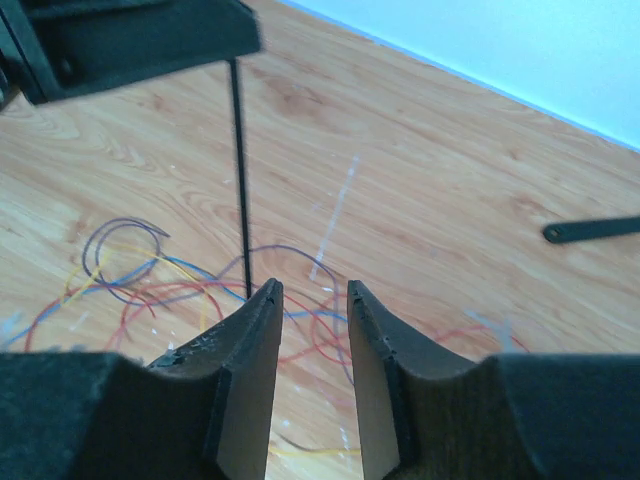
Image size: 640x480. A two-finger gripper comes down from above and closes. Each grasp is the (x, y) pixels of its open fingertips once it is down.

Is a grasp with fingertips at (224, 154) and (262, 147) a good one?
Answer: Yes

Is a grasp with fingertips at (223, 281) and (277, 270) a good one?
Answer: No

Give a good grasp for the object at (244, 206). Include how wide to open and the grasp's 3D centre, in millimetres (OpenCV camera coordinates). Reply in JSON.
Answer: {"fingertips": [[230, 234], [259, 231]], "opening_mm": 30, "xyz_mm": [-76, -5, 409]}

